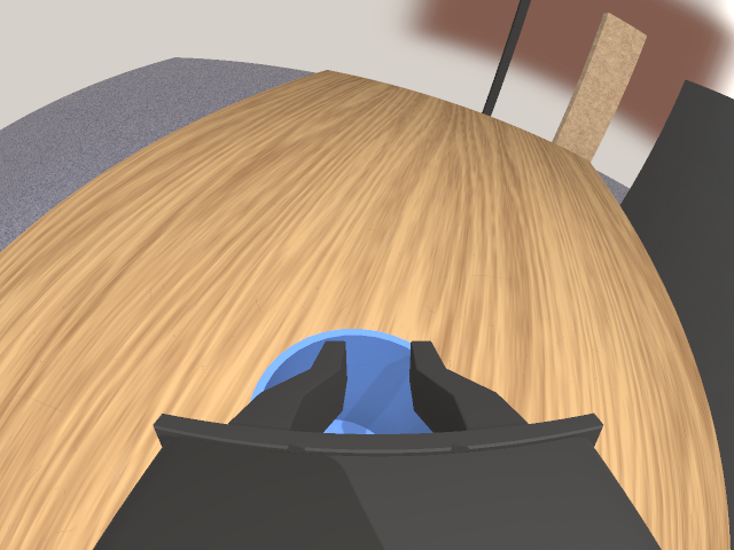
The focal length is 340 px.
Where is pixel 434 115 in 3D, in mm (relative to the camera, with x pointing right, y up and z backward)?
(149, 357, -694)

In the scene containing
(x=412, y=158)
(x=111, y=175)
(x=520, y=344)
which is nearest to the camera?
(x=520, y=344)

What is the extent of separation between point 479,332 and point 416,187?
0.733ft

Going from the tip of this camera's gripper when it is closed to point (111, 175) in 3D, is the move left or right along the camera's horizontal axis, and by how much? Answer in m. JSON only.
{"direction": "left", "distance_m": 0.322}

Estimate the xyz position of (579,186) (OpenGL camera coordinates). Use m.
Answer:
(0.443, 0.186, -0.598)

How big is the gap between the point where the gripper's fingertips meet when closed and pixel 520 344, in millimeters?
193

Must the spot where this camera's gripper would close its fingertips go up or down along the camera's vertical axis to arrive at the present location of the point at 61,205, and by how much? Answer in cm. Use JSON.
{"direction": "up", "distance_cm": 11.1}

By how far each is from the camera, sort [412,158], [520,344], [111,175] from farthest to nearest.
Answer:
[412,158] → [111,175] → [520,344]

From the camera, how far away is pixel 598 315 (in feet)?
1.024

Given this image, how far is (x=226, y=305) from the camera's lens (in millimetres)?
238

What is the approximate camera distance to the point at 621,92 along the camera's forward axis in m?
1.350

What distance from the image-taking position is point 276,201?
34.3 cm

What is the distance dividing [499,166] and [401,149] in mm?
183

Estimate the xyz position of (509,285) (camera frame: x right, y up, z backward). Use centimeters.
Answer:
(14.1, -1.1, -31.7)

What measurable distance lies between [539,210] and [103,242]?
549 mm

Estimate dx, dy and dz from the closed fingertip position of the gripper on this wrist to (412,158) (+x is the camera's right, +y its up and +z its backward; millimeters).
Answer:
(63, 205, -364)

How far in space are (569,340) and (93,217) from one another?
0.493 metres

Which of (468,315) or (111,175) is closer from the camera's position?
(468,315)

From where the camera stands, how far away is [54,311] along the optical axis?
0.192m

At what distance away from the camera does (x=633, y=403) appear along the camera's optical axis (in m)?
0.233

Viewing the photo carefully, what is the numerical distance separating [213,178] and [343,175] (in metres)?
0.156

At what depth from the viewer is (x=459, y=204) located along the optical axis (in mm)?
411

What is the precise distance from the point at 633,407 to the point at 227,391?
0.339m

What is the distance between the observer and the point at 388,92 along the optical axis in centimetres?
77.3

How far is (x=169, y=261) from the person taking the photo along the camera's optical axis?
0.255 meters

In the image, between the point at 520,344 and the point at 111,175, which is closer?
the point at 520,344
